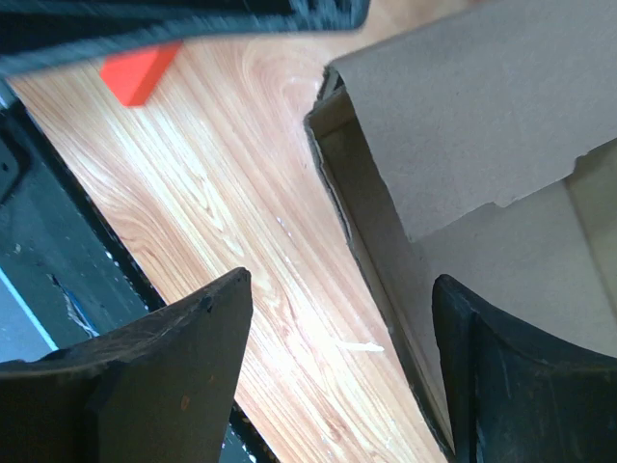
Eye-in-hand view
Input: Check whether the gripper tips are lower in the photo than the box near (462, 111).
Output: Yes.
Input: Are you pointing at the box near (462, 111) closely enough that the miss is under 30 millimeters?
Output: No
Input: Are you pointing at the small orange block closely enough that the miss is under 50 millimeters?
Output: No
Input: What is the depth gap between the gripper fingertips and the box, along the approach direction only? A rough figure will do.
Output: Close to 13 millimeters.
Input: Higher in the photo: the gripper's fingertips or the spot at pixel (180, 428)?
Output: In the photo, the gripper's fingertips appear higher than the spot at pixel (180, 428).
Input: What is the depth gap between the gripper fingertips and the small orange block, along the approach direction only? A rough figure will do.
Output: Around 129 millimeters to go.
